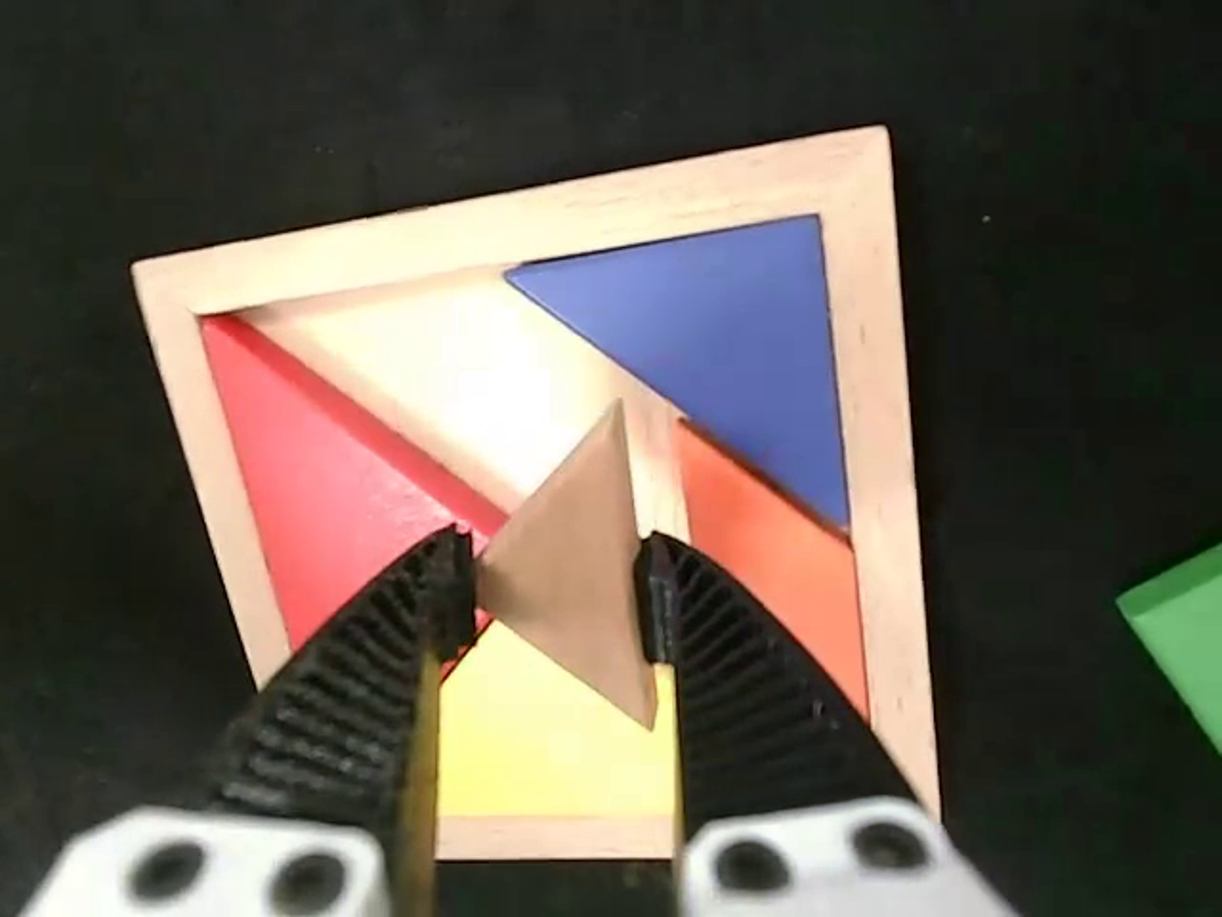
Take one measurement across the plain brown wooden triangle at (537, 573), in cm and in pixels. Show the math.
Actual span ≈ 2.2 cm
Endpoints: (476, 579), (632, 564)
Apparent span = √((632 - 476)² + (579 - 564)²) = 157 px
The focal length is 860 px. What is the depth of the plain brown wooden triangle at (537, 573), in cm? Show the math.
Depth = focal length · actual span / apparent span = 860 · 2.2 / 157 = 12.1 cm
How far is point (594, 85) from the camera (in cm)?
13.3
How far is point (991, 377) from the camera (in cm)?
13.4
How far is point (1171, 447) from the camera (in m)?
0.132
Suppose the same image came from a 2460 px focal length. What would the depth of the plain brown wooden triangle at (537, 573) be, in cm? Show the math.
Depth = focal length · actual span / apparent span = 2460 · 2.2 / 157 = 34.5 cm
